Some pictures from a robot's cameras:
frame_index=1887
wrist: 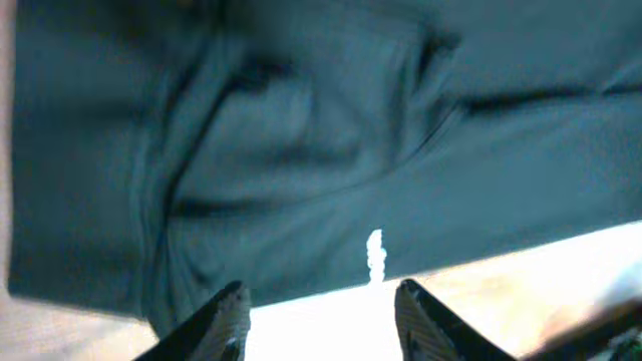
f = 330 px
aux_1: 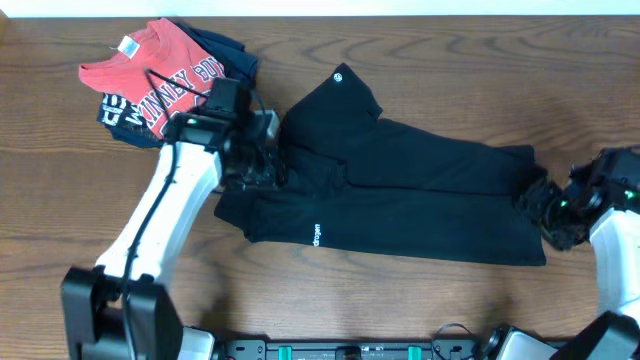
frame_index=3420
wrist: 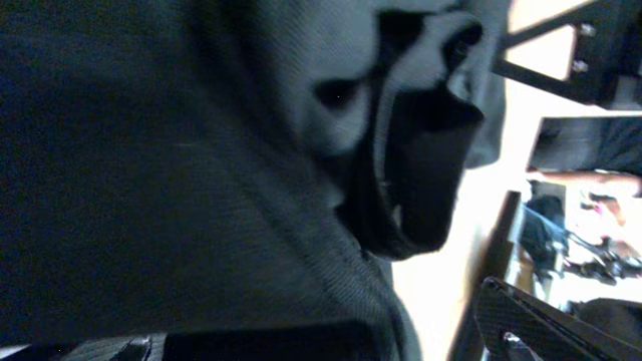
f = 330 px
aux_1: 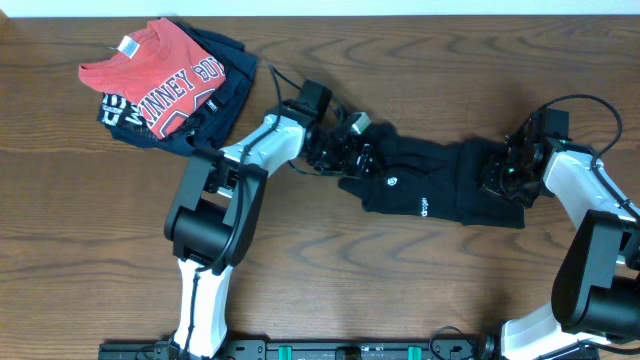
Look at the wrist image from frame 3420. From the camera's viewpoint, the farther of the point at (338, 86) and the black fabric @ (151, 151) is the point at (338, 86).
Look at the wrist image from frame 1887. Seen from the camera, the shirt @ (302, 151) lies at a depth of 0.209 m.
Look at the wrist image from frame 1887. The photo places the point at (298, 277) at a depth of 0.234 m.
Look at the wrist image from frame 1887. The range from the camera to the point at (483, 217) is 0.281 m.
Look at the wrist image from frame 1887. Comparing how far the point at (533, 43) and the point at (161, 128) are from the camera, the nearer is the point at (161, 128).
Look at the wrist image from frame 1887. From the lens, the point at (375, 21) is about 0.201 m away.
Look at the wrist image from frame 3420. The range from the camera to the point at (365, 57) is 0.109 m.
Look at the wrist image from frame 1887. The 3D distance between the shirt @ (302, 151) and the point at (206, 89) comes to 0.067 m.
